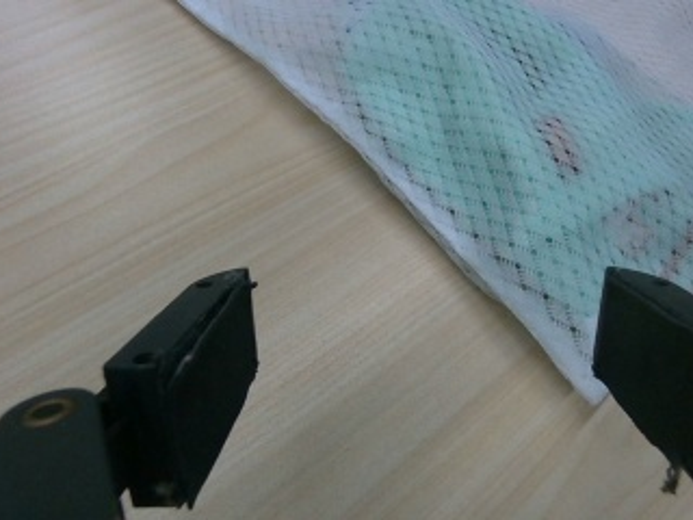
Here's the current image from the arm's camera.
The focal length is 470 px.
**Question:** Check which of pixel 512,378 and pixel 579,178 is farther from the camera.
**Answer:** pixel 579,178

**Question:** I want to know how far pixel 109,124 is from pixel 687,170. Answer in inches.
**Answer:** 10.0 inches

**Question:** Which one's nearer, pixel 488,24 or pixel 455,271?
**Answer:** pixel 455,271

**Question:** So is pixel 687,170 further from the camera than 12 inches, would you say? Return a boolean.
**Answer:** false

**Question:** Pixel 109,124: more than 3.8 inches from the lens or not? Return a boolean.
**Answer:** true

